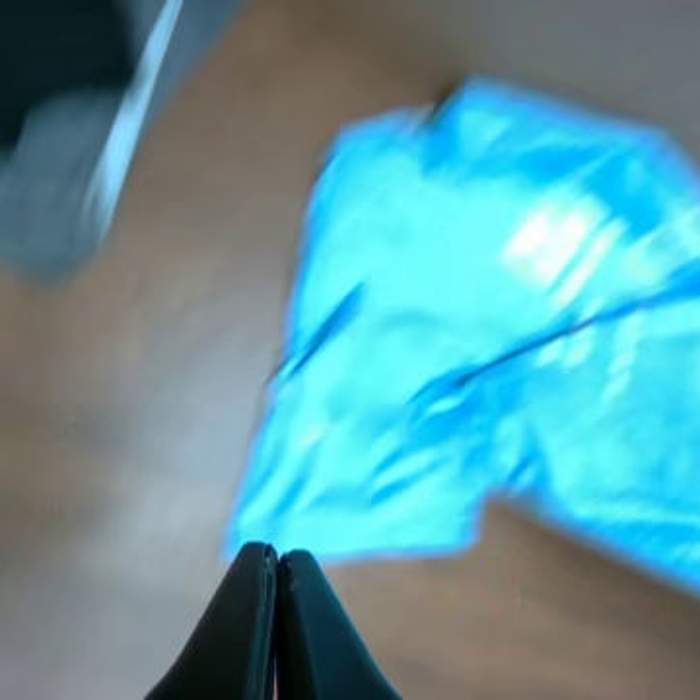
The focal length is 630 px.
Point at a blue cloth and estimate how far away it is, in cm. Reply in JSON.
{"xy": [564, 349], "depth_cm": 53.2}
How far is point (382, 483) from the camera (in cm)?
48.5
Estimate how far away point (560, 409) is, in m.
0.525
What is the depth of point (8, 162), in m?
0.376
